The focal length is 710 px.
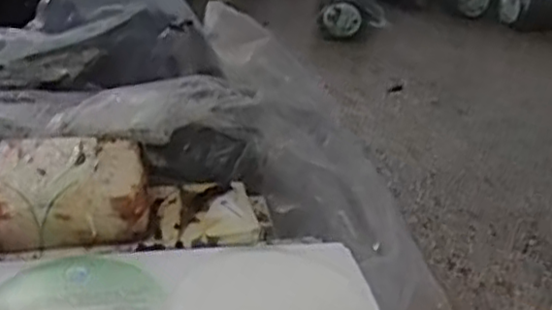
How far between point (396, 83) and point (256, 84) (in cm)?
151.9

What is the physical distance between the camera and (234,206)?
2.419ft

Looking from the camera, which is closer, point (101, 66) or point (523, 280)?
point (101, 66)

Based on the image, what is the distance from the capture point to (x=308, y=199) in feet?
3.132

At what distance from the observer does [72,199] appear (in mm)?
641

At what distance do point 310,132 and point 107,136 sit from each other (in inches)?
17.22

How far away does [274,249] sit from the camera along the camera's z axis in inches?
26.15

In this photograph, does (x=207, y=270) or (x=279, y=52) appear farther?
(x=279, y=52)

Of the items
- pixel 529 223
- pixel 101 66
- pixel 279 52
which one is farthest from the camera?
pixel 529 223

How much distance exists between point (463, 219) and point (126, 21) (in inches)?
48.61

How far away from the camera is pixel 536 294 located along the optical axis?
1631 mm

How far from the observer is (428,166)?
2.225 metres

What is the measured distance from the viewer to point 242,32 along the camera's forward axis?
1236 mm

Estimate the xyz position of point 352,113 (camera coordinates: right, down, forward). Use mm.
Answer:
(260, -140, 2413)

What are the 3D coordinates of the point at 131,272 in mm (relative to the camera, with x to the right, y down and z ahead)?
(-126, 103, 617)

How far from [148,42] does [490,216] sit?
4.173 ft

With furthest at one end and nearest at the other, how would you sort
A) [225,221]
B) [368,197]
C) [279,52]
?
[279,52] > [368,197] > [225,221]

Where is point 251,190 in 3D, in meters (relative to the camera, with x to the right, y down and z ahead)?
(-0.027, 0.039, 0.785)

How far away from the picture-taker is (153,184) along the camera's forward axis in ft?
2.499

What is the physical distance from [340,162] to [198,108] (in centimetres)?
36.4

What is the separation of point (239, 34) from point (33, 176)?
651mm

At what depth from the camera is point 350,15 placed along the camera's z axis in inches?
110.45

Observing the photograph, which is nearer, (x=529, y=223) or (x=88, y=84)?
(x=88, y=84)
